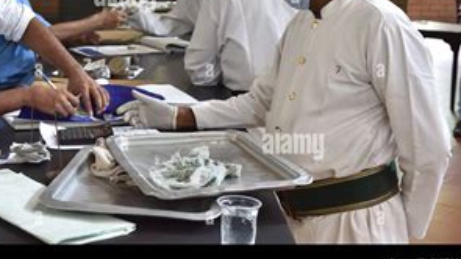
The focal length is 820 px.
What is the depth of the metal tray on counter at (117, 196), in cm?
156.4
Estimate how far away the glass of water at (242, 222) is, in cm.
146.5
